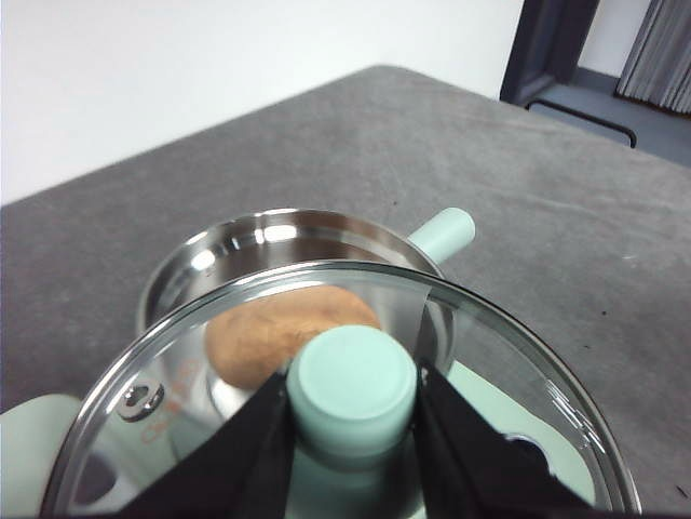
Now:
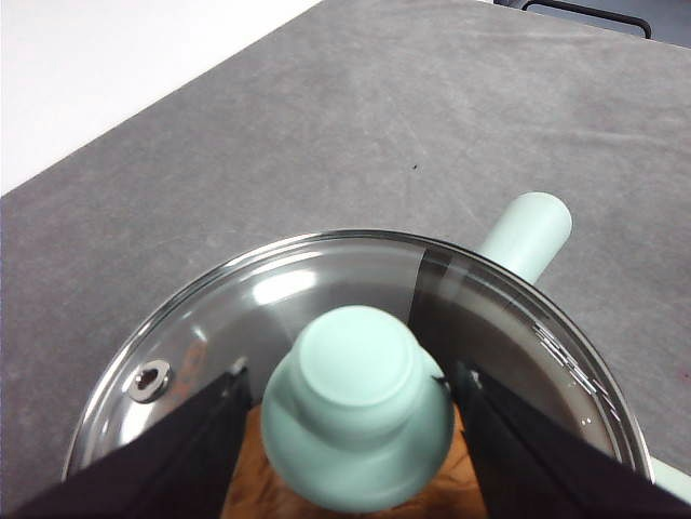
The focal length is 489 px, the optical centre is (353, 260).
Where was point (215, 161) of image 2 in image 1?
[241, 178]
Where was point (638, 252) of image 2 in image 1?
[553, 285]
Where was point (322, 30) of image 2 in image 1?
[342, 97]
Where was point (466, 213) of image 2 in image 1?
hidden
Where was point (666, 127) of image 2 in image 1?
[600, 203]
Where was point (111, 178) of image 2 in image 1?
[159, 178]
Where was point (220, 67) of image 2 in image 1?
[257, 112]
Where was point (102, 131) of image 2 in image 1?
[157, 144]
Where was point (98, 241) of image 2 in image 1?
[143, 220]
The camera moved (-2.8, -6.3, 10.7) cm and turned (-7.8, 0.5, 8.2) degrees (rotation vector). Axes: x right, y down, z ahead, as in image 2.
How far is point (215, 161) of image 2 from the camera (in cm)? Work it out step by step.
In image 1: (241, 178)
Lens distortion: small
With the camera's turn undone = (241, 178) rotated by (7.8, -0.5, -8.2) degrees = (217, 125)
Shift in y = 125 − 161 = -36 px
Pixels from centre = 125 − 260 = -135 px
Depth = (focal length × move down − pixels from centre × move ahead) / shift = (489 × (-6.3) − (-135) × 10.7) / (-36) = (-3080.7 − (-1444.5)) / (-36) = -1636.2 / (-36) = 45.5 cm
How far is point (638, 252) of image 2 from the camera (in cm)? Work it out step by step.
In image 1: (553, 285)
Lens distortion: small
With the camera's turn undone = (553, 285) rotated by (7.8, -0.5, -8.2) degrees = (546, 190)
Shift in x = 546 − 638 = -92 px
Pixels from centre = 546 − 353 = 193 px
Depth = (focal length × move right − pixels from centre × move ahead) / shift = (489 × (-2.8) − 193 × 10.7) / (-92) = (-1369.2 − 2065.1) / (-92) = -3434.3 / (-92) = 37.3 cm
